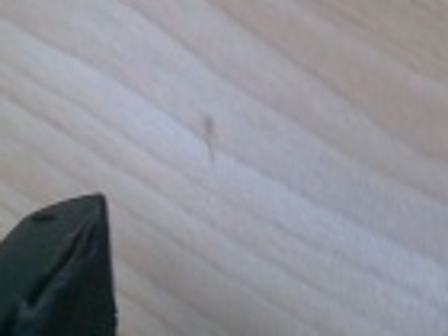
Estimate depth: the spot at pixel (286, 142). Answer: ~0.134 m
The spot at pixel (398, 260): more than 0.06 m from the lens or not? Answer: yes
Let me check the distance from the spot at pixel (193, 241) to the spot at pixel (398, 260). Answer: ~0.037 m
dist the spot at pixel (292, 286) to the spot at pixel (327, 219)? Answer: ~0.014 m
